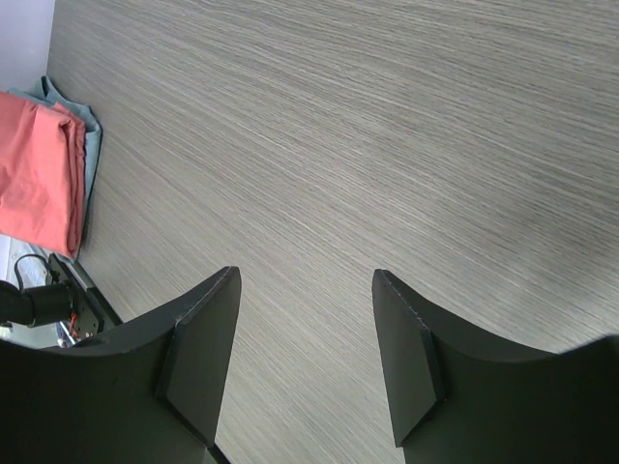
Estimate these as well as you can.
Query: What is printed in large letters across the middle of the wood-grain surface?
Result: Nothing; the middle is bare.
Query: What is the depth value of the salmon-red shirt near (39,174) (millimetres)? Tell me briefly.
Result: The salmon-red shirt near (39,174) lies at roughly 560 mm from the camera.
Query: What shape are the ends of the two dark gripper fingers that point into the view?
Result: Tapered, with rounded tips
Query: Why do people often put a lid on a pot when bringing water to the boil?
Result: The lid traps heat, so the water boils sooner.
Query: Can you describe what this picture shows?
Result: Two dark gripper fingers are over a mostly empty greyish wood-grain surface, with folded salmon-red and blue-grey cloth and some dark equipment at the left edge.
